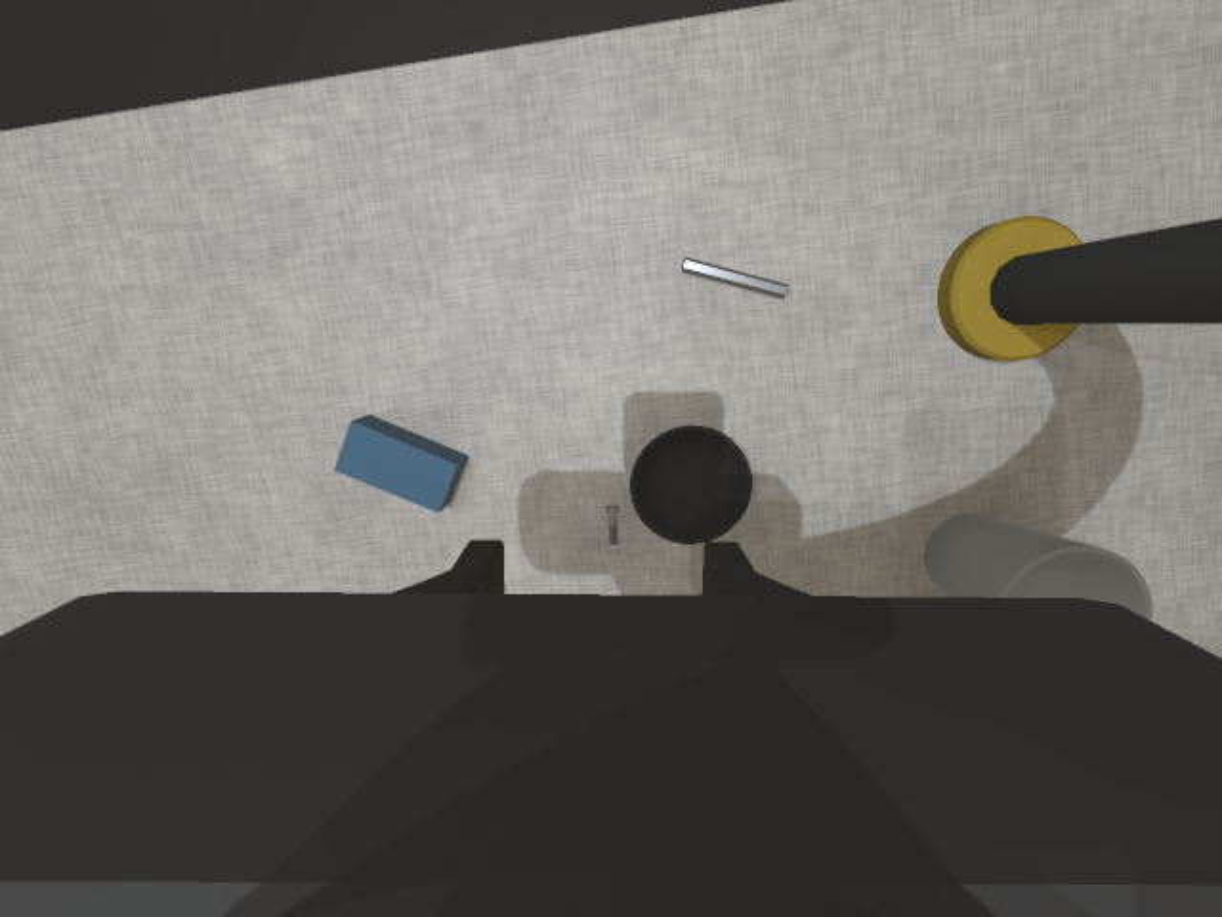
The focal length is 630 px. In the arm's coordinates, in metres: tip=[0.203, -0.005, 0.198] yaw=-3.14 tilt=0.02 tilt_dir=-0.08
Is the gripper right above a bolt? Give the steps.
Bolt: pixel (611, 518)
Going straight down, the gripper lands at: (614, 415)
Offset right in the image ≈ -0.001 m
Offset up in the image ≈ -0.072 m
Image right, in the arm's axes = (cos(yaw), sin(yaw)) = (cos(-3.14), sin(-3.14)) = (-1.000, -0.002)
Image up, in the arm's axes = (-sin(yaw), cos(yaw)) = (0.002, -1.000)
Move = offset right × image right + offset up × image up = -0.001 × (-1.000, -0.002) + (-0.072) × (0.002, -1.000) = (0.001, 0.072) m
Target = tip + move = (0.203, -0.005) + (0.001, 0.072) = (0.204, 0.067) m
Distance to move = √(0.001² + 0.072²) = 0.072 m
Lined up (within 0.02 m)? 0.072 ≥ 0.02, so no
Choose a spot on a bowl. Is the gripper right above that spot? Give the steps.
Bowl: pixel (690, 484)
Going straight down, the gripper lands at: (614, 415)
Offset right in the image ≈ 0.054 m
Offset up in the image ≈ -0.047 m
Image right, in the arm's axes = (cos(yaw), sin(yaw)) = (cos(-3.14), sin(-3.14)) = (-1.000, -0.002)
Image up, in the arm's axes = (-sin(yaw), cos(yaw)) = (0.002, -1.000)
Move = offset right × image right + offset up × image up = 0.054 × (-1.000, -0.002) + (-0.047) × (0.002, -1.000) = (-0.054, 0.047) m
Target = tip + move = (0.203, -0.005) + (-0.054, 0.047) = (0.149, 0.042) m
Distance to move = √((-0.054)² + 0.047²) = 0.072 m
Lined up (within 0.02 m)? 0.072 ≥ 0.02, so no
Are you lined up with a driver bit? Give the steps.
Driver bit: pixel (734, 277)
Going straight down, the gripper lands at: (614, 415)
Offset right in the image ≈ 0.077 m
Offset up in the image ≈ 0.093 m
Image right, in the arm's axes = (cos(yaw), sin(yaw)) = (cos(-3.14), sin(-3.14)) = (-1.000, -0.002)
Image up, in the arm's axes = (-sin(yaw), cos(yaw)) = (0.002, -1.000)
Move = offset right × image right + offset up × image up = 0.077 × (-1.000, -0.002) + 0.093 × (0.002, -1.000) = (-0.077, -0.093) m
Target = tip + move = (0.203, -0.005) + (-0.077, -0.093) = (0.126, -0.098) m
Distance to move = √((-0.077)² + (-0.093)²) = 0.121 m
Lined up (within 0.02 m)? 0.121 ≥ 0.02, so no
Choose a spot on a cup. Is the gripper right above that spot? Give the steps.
Cup: pixel (1009, 551)
Going straight down, the gripper lands at: (614, 415)
Offset right in the image ≈ 0.231 m
Offset up in the image ≈ -0.064 m
Image right, in the arm's axes = (cos(yaw), sin(yaw)) = (cos(-3.14), sin(-3.14)) = (-1.000, -0.002)
Image up, in the arm's axes = (-sin(yaw), cos(yaw)) = (0.002, -1.000)
Move = offset right × image right + offset up × image up = 0.231 × (-1.000, -0.002) + (-0.064) × (0.002, -1.000) = (-0.231, 0.064) m
Target = tip + move = (0.203, -0.005) + (-0.231, 0.064) = (-0.028, 0.059) m
Distance to move = √((-0.231)² + 0.064²) = 0.240 m
Lined up (within 0.02 m)? 0.240 ≥ 0.02, so no
